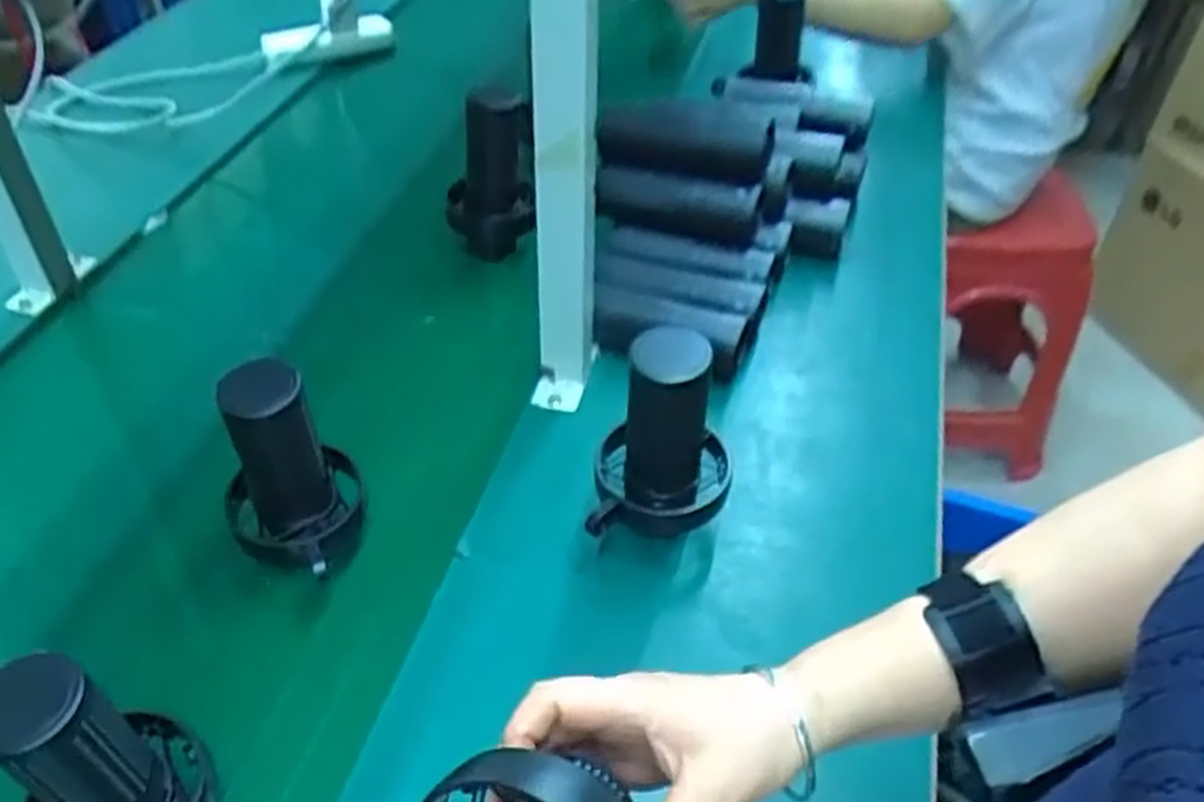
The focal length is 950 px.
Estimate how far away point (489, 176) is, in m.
0.933
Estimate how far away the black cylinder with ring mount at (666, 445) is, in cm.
66.9
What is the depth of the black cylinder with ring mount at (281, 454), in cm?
64.3
